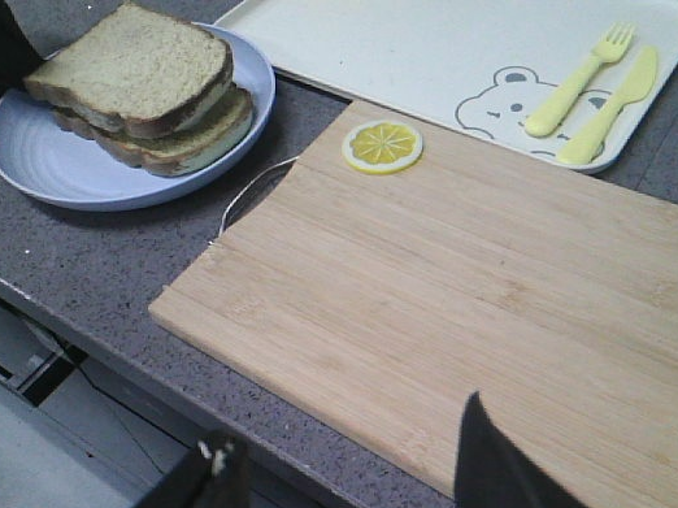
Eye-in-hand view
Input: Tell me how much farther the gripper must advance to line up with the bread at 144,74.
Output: 406 millimetres forward.
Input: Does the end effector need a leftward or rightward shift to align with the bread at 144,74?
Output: That's left.
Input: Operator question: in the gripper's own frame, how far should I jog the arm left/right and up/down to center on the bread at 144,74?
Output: The gripper should go 147 millimetres left and 58 millimetres up.
